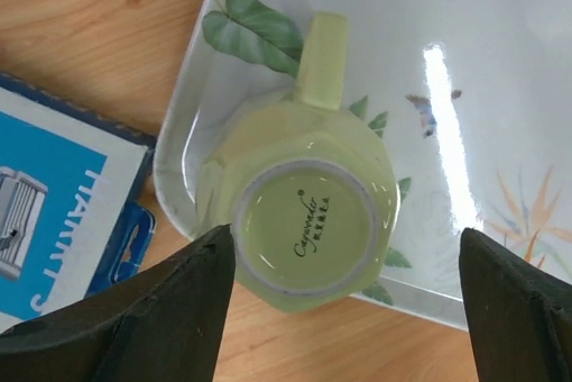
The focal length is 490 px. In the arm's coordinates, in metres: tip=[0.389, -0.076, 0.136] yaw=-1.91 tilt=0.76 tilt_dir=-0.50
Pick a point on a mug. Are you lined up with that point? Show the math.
Mug: pixel (297, 184)
Where the gripper would land, going straight down: (344, 232)
Error right in the image ~ -0.015 m
Error up in the image ~ 0.015 m
Image right, in the arm's axes = (cos(yaw), sin(yaw)) = (cos(-1.91), sin(-1.91)) = (-0.333, -0.943)
Image up, in the arm's axes = (-sin(yaw), cos(yaw)) = (0.943, -0.333)
Move = error right * image right + error up * image up = -0.015 * (-0.333, -0.943) + 0.015 * (0.943, -0.333) = (0.019, 0.009) m
Target = tip + move = (0.389, -0.076) + (0.019, 0.009) = (0.408, -0.067) m
Length of the move = sqrt(0.019**2 + 0.009**2) = 0.021 m
Lined up (within 0.02 m)? 0.021 >= 0.02, so no
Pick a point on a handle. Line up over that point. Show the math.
Handle: pixel (320, 81)
Where the gripper would land, going straight down: (344, 232)
Error right in the image ~ -0.004 m
Error up in the image ~ 0.048 m
Image right, in the arm's axes = (cos(yaw), sin(yaw)) = (cos(-1.91), sin(-1.91)) = (-0.333, -0.943)
Image up, in the arm's axes = (-sin(yaw), cos(yaw)) = (0.943, -0.333)
Move = error right * image right + error up * image up = -0.004 * (-0.333, -0.943) + 0.048 * (0.943, -0.333) = (0.047, -0.012) m
Target = tip + move = (0.389, -0.076) + (0.047, -0.012) = (0.436, -0.088) m
Length of the move = sqrt(0.047**2 + (-0.012)**2) = 0.049 m
Already lined up (within 0.02 m)? 0.049 >= 0.02, so no
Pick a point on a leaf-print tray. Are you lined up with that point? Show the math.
Leaf-print tray: pixel (551, 124)
Where the gripper would land, going straight down: (344, 232)
Error right in the image ~ 0.139 m
Error up in the image ~ 0.032 m
Image right, in the arm's axes = (cos(yaw), sin(yaw)) = (cos(-1.91), sin(-1.91)) = (-0.333, -0.943)
Image up, in the arm's axes = (-sin(yaw), cos(yaw)) = (0.943, -0.333)
Move = error right * image right + error up * image up = 0.139 * (-0.333, -0.943) + 0.032 * (0.943, -0.333) = (-0.016, -0.142) m
Target = tip + move = (0.389, -0.076) + (-0.016, -0.142) = (0.373, -0.218) m
Length of the move = sqrt((-0.016)**2 + (-0.142)**2) = 0.143 m
Lined up (within 0.02 m)? 0.143 >= 0.02, so no
